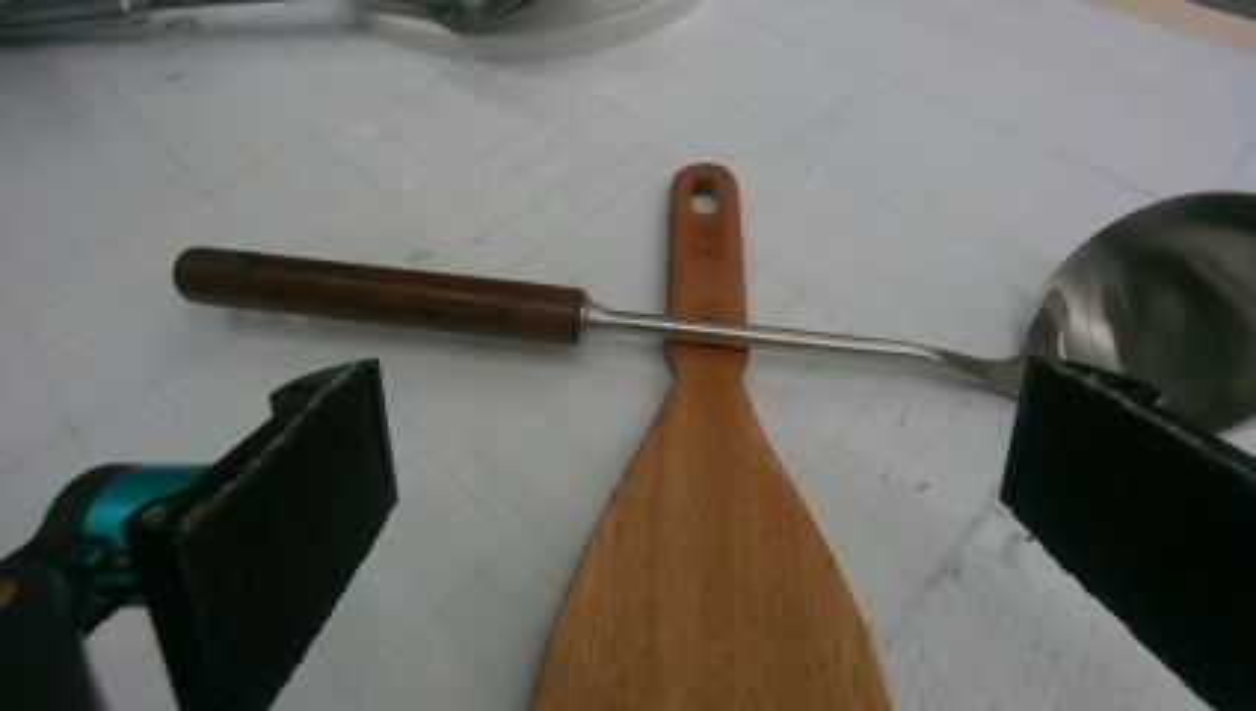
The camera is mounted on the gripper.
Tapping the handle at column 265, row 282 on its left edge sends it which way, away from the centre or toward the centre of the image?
toward the centre
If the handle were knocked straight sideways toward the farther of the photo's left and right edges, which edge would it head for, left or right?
right
